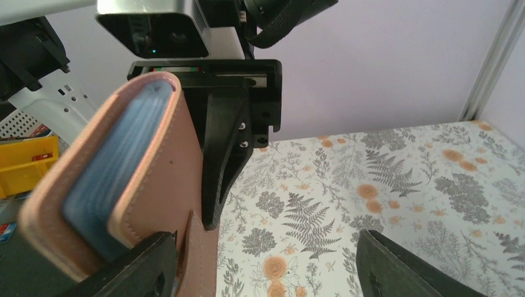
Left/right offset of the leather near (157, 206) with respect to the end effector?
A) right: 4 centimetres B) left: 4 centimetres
B
